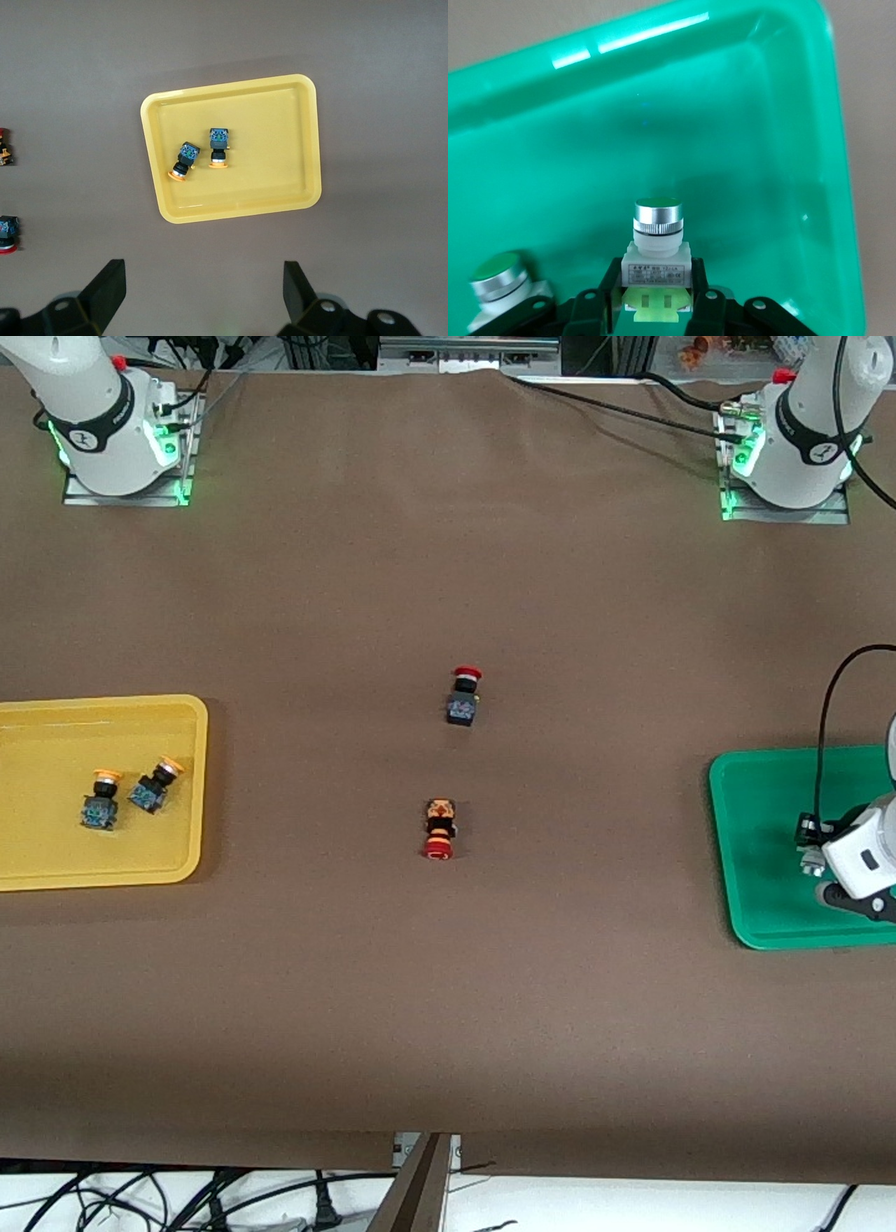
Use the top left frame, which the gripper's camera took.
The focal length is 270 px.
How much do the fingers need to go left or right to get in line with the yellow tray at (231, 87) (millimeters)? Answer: right: 25 millimeters
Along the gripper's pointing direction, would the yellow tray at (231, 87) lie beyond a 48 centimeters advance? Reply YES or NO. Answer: NO
